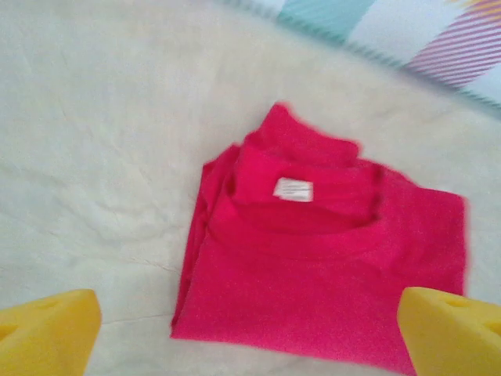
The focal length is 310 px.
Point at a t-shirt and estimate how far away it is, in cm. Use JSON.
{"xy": [321, 265], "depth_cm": 23.5}
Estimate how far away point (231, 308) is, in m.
0.219
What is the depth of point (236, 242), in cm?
23.9
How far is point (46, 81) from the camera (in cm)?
26.4
